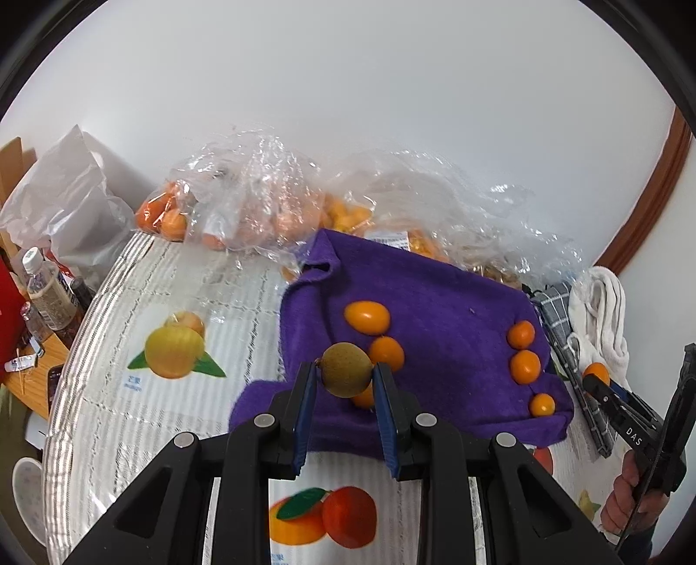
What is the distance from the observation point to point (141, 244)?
241 mm

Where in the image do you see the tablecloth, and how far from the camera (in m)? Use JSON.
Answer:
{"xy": [174, 348], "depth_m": 0.190}

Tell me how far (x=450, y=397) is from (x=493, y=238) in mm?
243

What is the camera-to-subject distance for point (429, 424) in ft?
0.24

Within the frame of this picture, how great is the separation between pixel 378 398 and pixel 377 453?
0.11 meters

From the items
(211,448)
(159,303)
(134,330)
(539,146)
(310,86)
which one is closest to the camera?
(211,448)

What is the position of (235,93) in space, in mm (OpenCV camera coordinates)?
(-141, -273, 251)

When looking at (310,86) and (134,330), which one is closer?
(134,330)

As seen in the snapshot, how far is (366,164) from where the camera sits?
308 millimetres

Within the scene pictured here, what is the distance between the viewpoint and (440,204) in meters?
0.33

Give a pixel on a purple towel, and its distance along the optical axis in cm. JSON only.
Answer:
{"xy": [435, 304], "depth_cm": 31.2}

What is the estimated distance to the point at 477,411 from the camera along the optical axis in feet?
0.76

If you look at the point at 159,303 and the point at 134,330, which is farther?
the point at 159,303

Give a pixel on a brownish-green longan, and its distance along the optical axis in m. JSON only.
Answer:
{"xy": [346, 370], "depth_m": 0.115}

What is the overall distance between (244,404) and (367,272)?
0.20m

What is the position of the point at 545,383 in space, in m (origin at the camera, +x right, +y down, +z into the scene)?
(0.266, 0.109, 0.266)

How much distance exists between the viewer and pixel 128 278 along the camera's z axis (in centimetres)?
21.1

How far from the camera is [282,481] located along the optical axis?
0.15 m

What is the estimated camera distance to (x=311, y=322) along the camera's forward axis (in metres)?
0.21

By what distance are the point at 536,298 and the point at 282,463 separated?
0.47m
